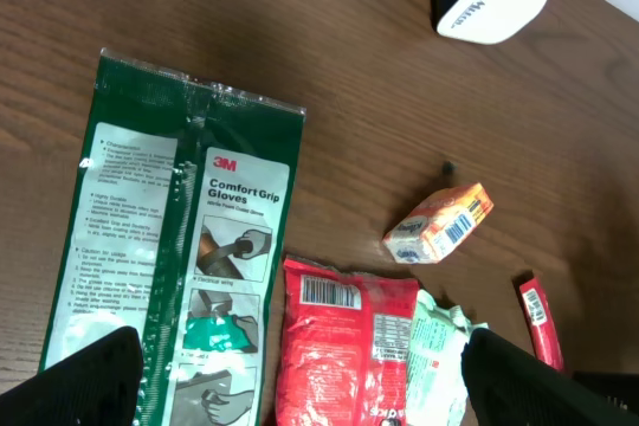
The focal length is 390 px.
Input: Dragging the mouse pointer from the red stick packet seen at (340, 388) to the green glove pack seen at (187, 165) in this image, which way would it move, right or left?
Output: left
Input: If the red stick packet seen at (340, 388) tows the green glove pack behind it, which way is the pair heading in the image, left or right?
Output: right
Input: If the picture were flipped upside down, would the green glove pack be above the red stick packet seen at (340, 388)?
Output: no
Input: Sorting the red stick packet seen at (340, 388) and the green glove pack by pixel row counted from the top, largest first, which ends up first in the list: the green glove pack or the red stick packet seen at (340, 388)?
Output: the red stick packet
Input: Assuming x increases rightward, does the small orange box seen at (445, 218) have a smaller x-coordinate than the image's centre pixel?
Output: no
